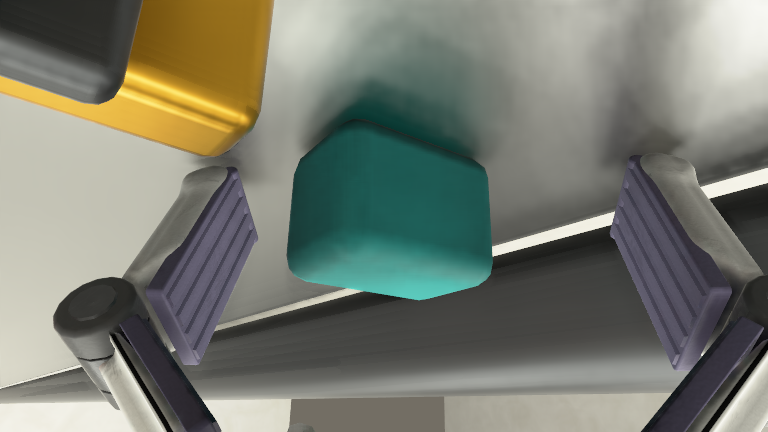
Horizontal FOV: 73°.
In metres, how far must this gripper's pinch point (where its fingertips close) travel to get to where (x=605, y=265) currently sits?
0.079

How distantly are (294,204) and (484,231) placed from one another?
0.043 m

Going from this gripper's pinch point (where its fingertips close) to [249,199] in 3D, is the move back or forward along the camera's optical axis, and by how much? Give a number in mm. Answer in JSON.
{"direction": "forward", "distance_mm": 18}

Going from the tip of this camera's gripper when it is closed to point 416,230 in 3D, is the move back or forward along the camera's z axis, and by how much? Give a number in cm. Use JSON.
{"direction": "back", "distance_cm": 3.1}

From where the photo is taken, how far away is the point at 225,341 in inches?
16.30

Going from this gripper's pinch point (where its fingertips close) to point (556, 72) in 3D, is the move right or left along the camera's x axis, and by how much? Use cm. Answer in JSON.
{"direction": "right", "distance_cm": 2.1}

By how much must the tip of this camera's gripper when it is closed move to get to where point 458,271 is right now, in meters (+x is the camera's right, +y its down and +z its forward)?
(0.005, 0.017, -0.025)

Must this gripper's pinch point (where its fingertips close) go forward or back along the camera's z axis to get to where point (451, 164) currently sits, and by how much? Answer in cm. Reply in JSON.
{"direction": "back", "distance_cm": 2.0}

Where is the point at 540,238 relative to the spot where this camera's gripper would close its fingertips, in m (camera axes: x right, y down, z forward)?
(0.837, 0.127, 2.667)

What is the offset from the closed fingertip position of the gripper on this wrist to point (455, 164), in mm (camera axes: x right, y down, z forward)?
(5, -7, -19)

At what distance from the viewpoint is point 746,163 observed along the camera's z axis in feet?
0.414

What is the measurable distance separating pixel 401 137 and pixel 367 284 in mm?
33

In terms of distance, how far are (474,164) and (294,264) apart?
4.7cm

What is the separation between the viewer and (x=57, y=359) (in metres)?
0.684

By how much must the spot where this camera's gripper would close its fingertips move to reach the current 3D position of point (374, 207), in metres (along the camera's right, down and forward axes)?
(-0.013, 0.003, -0.036)

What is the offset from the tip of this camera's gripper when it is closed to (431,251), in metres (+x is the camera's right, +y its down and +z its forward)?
(-0.001, 0.012, -0.030)

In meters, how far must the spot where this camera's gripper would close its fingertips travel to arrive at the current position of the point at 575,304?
0.081

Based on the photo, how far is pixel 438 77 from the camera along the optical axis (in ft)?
0.317

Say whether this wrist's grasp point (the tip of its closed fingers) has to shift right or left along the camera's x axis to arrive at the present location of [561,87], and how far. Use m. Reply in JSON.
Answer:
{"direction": "right", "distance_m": 0.023}

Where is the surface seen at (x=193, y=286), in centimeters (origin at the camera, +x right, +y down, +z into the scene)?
(-4.1, 1.5, 11.0)
